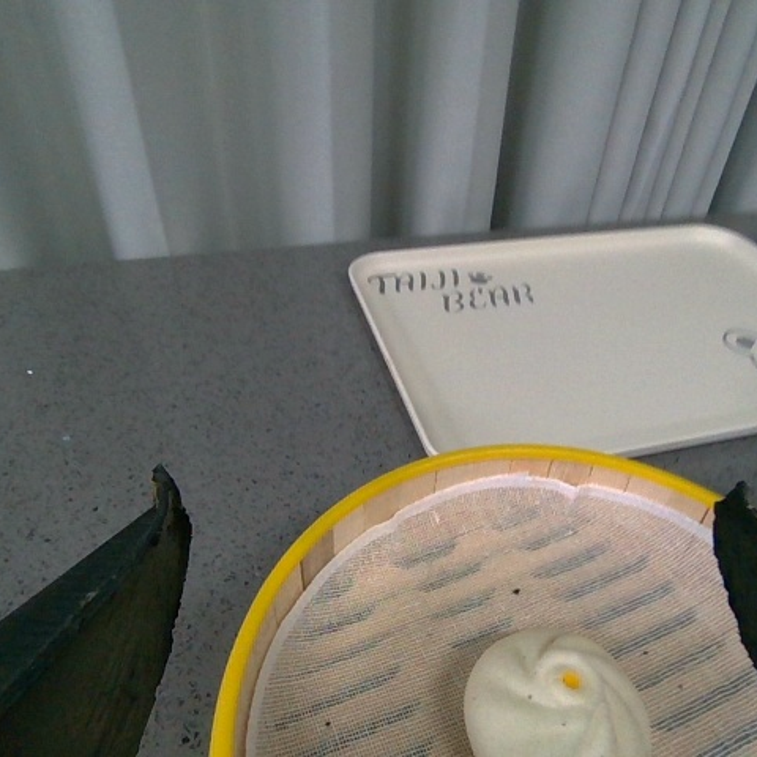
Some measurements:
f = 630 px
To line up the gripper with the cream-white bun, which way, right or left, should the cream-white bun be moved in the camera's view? left
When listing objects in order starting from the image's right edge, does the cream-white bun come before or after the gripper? before
